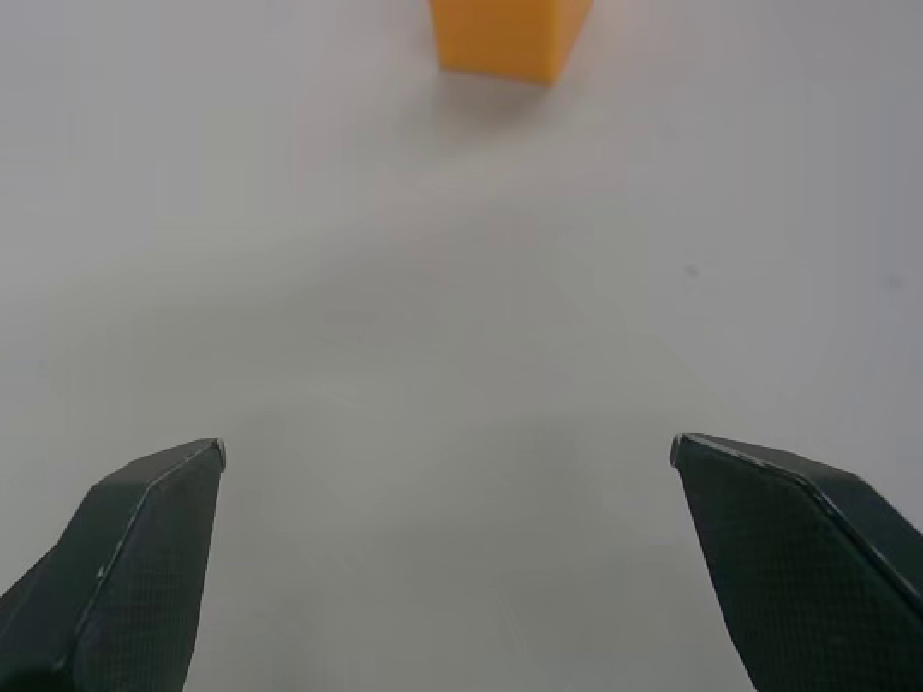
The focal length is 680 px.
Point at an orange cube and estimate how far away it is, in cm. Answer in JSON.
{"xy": [511, 31], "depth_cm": 15.0}
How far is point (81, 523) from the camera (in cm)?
6.8
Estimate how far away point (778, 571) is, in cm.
7.5
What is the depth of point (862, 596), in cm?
6.3
